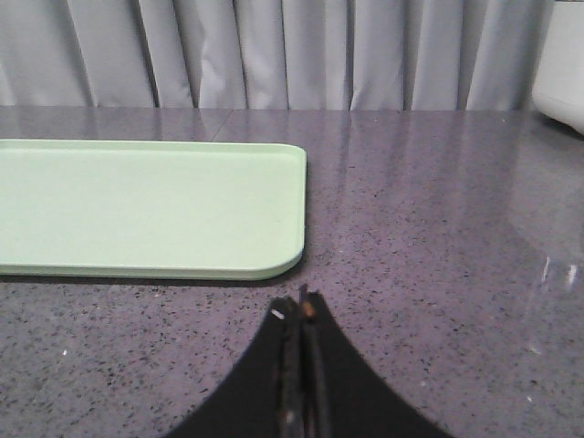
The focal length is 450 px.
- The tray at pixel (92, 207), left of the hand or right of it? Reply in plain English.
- Left!
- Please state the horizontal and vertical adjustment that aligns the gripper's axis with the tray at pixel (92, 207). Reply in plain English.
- Shift 170 mm left and 62 mm down.
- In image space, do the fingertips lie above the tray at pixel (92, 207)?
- No.
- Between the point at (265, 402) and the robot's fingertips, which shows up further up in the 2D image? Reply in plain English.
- The robot's fingertips are further up in the 2D image.
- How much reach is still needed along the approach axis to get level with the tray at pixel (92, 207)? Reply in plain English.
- That'd be 257 mm.
